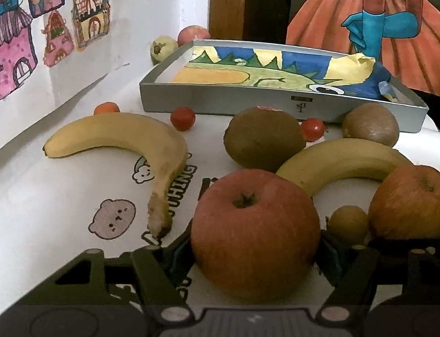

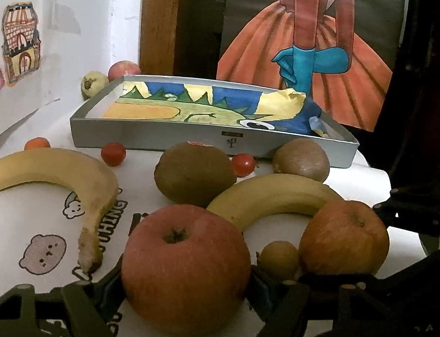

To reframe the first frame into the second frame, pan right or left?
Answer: right
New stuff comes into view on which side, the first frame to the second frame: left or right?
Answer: right
